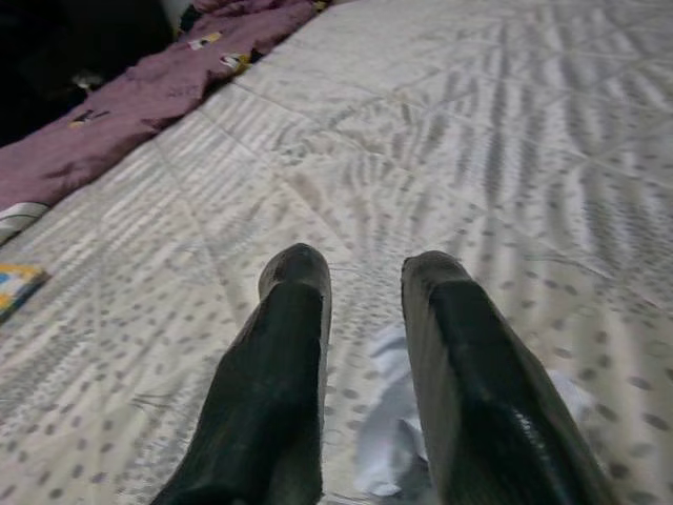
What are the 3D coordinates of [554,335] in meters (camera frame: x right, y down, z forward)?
(0.110, 0.042, 0.213)

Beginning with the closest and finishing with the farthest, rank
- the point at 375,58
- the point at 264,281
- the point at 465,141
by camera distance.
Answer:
the point at 264,281
the point at 465,141
the point at 375,58

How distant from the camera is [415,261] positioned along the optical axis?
0.10m

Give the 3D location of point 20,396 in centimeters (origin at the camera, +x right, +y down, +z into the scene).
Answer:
(-21.2, 9.8, 28.8)

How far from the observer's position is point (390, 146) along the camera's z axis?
0.43 m

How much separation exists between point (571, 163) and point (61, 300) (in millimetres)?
437

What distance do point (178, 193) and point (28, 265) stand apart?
168mm

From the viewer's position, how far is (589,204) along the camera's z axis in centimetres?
28.3

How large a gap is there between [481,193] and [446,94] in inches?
8.67

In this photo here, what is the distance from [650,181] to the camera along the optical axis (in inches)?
11.27

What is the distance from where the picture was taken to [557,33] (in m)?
0.56

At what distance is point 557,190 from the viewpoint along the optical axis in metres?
0.30

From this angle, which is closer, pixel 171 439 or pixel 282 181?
pixel 171 439

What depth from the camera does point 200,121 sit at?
0.69 meters

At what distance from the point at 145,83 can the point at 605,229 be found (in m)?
0.93

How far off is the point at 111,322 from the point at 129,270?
0.07 meters

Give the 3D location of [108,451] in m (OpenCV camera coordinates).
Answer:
(-0.123, 0.109, 0.232)

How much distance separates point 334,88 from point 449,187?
1.154ft

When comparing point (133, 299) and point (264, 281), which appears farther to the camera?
point (133, 299)

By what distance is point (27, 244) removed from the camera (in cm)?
49.3

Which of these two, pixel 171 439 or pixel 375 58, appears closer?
pixel 171 439

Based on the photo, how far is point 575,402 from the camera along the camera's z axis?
0.606 ft

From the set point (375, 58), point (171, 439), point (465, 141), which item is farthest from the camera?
point (375, 58)
